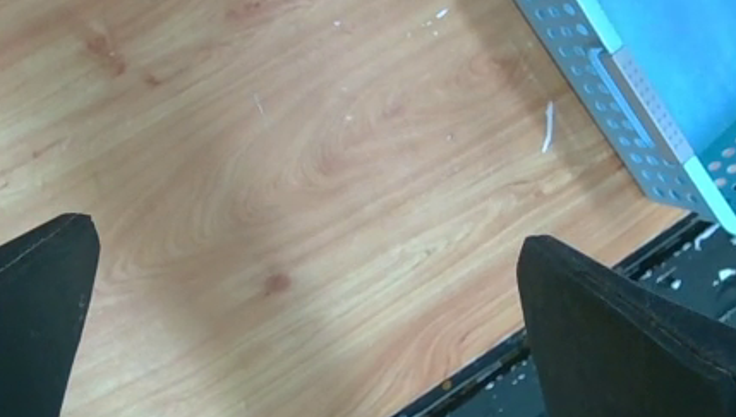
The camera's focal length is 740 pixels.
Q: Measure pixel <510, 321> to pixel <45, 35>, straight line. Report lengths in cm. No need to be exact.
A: The 3D distance between pixel <510, 321> and pixel <45, 35> comes to 34 centimeters.
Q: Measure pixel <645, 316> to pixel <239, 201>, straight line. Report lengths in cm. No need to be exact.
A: The 3D distance between pixel <645, 316> and pixel <239, 201> comes to 36 centimeters.
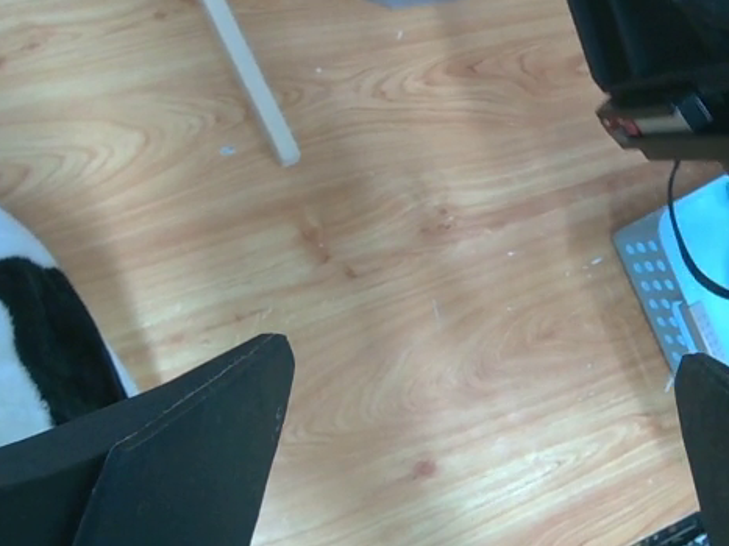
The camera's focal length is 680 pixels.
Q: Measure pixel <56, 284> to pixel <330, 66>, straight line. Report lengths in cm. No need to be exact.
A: The 3D distance between pixel <56, 284> and pixel <330, 66> comes to 23 centimeters.
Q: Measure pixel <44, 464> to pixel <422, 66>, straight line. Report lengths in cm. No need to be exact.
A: The 3D distance between pixel <44, 464> and pixel <422, 66> comes to 44 centimeters.
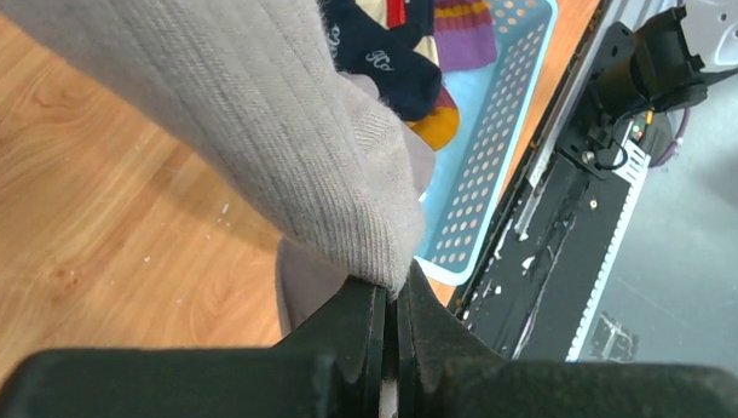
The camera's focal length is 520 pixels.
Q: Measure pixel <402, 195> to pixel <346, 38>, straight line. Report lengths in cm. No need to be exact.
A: The 3D distance between pixel <402, 195> and pixel <346, 38> comes to 36 centimeters.
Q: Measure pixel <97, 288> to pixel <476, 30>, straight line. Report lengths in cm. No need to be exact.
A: The 3D distance between pixel <97, 288> and pixel <476, 30> comes to 40 centimeters.
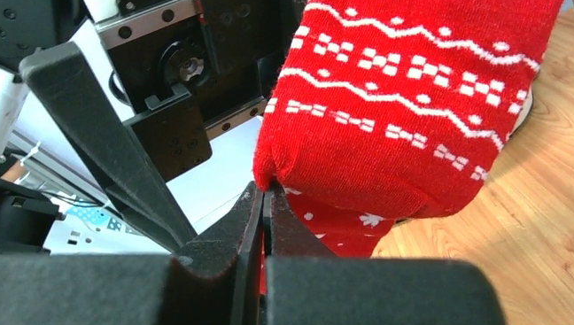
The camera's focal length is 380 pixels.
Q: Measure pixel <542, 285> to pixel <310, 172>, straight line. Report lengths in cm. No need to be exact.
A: The 3D distance between pixel <542, 285> and pixel <310, 172> comes to 39 centimeters.
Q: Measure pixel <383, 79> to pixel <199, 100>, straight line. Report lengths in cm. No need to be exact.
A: The 3D distance between pixel <383, 79> and pixel <199, 100> comes to 12 centimeters.
